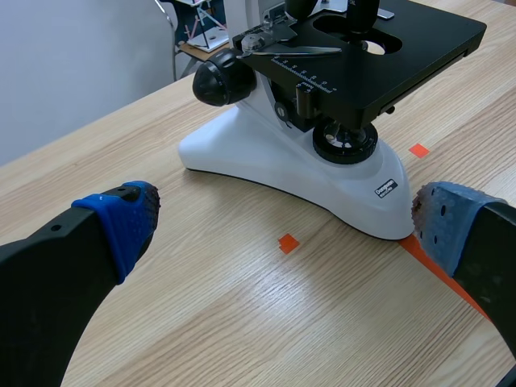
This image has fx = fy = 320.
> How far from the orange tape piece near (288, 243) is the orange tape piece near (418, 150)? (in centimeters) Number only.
21.5
